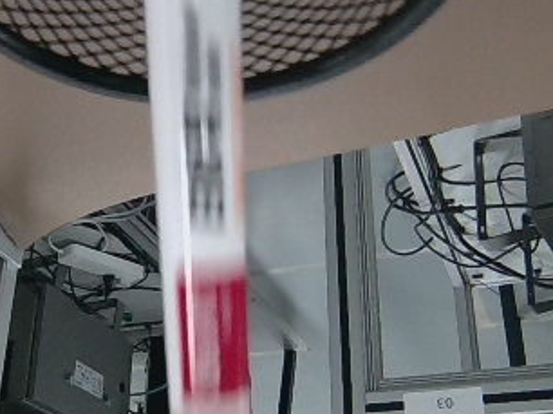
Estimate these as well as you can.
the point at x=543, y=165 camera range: 132 cm
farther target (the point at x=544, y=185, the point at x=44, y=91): the point at x=544, y=185
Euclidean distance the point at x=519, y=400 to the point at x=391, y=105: 60 cm
